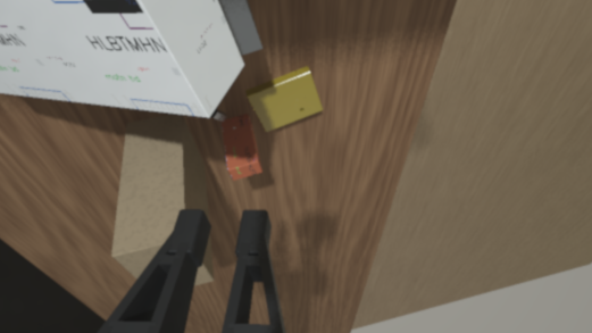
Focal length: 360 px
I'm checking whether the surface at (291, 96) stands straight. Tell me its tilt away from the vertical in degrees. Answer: 90
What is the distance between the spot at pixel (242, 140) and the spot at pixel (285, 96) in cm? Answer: 6.4
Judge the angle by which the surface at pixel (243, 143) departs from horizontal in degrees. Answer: 90
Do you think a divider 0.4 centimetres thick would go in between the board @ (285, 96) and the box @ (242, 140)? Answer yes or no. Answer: yes
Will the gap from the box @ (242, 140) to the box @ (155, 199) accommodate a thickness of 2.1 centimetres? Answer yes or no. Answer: yes
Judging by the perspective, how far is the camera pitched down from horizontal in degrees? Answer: 40
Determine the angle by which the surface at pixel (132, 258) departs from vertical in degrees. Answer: 89
